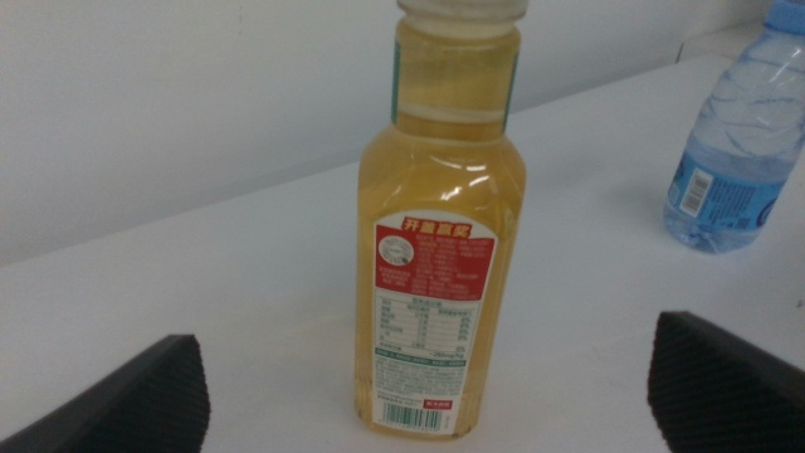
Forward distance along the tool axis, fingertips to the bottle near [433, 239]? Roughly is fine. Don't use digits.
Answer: Seventy-six millimetres
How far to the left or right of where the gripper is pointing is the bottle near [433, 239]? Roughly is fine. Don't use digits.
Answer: Six millimetres right
